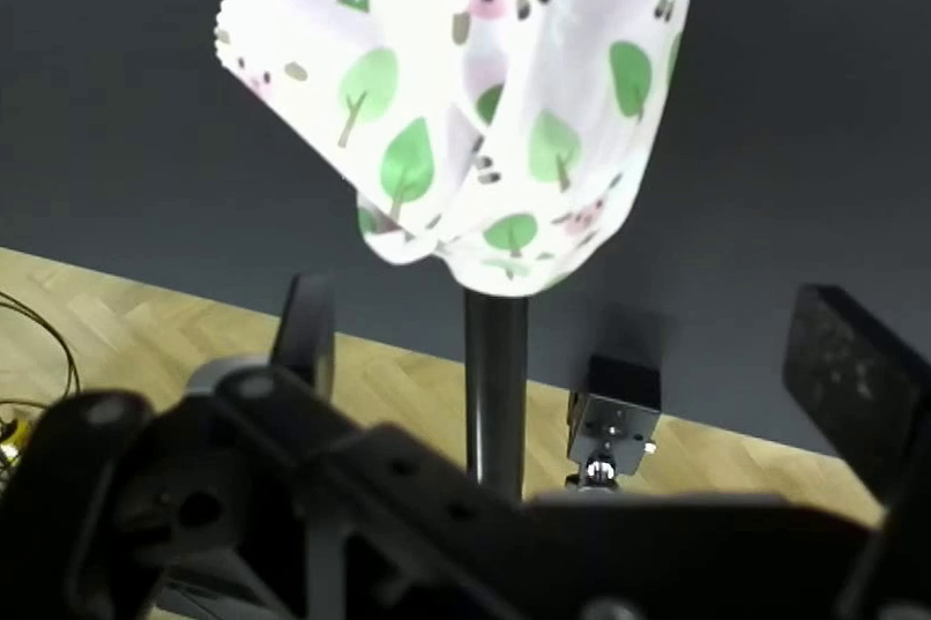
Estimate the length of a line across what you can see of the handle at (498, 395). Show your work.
True size ~ 2.0 cm
Opposite edges: (466, 395), (526, 395)
Apparent size = 526 - 466 = 60 px
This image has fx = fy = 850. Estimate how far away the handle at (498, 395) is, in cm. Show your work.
Depth = focal length * true size / apparent size = 850 * 2.0 / 60 = 28.3 cm
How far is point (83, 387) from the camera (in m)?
2.042
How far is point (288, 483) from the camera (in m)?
0.099
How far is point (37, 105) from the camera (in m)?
0.537
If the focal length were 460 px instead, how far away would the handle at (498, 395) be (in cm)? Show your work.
Depth = focal length * true size / apparent size = 460 * 2.0 / 60 = 15.3 cm
